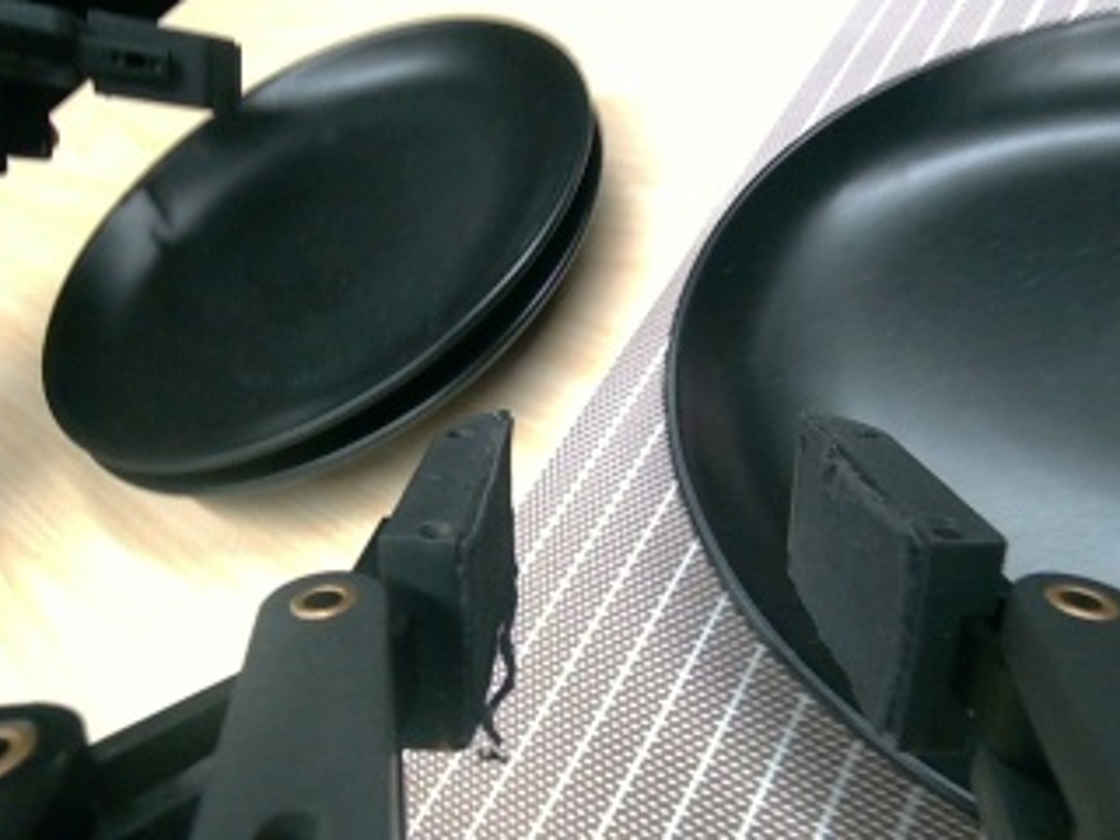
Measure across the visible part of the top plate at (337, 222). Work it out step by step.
Physical span ≈ 20.1 cm
Edges: (58, 418), (576, 73)
Span in pixels = √((576 - 58)² + (418 - 73)²) = 622 px
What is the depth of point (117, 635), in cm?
23.5
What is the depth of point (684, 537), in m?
0.189
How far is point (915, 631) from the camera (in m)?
0.074
